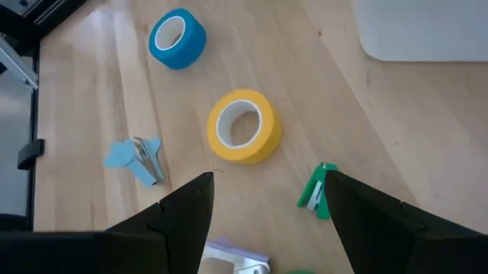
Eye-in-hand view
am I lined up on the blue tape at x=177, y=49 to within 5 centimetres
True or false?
false
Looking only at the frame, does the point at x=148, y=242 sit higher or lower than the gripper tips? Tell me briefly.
The point at x=148, y=242 is lower in the frame.
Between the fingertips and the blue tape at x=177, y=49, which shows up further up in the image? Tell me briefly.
The blue tape at x=177, y=49 is further up in the image.
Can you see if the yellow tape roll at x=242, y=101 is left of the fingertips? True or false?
true
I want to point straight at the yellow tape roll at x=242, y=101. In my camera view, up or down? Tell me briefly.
Go up.
